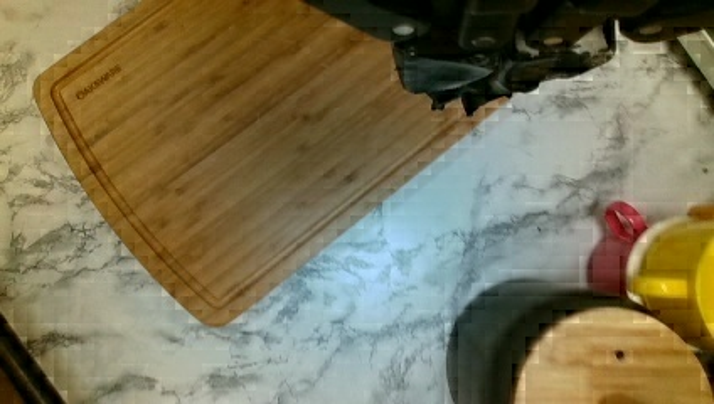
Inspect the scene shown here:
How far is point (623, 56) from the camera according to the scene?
551 millimetres

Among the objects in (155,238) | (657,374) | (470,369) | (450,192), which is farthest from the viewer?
(450,192)

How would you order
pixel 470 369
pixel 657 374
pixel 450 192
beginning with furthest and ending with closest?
pixel 450 192 > pixel 470 369 > pixel 657 374

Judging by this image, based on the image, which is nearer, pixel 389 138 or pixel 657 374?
pixel 657 374

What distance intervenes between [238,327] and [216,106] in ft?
0.69

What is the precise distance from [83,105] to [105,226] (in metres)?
0.12

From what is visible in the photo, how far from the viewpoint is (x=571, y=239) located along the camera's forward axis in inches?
20.61

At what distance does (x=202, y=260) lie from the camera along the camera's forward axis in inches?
19.04

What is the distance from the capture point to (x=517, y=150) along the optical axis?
1.743 ft

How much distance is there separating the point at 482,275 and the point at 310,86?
250mm

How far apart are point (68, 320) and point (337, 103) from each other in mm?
325

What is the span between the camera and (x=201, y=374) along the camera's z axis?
487mm

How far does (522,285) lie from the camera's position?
1.558ft

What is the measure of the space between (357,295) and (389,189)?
10.7 cm

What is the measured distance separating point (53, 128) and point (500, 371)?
0.45m

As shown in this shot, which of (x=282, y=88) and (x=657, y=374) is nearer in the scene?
(x=657, y=374)

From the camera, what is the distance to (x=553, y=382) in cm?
35.3

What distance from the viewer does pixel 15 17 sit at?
51.5 centimetres

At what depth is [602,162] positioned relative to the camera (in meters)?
0.54

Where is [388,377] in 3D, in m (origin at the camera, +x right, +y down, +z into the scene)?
(0.022, 0.173, 0.494)

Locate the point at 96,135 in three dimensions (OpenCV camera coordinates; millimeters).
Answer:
(-252, -57, 490)

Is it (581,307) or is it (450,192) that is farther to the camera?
(450,192)

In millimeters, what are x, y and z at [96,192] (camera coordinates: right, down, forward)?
(-249, -3, 485)
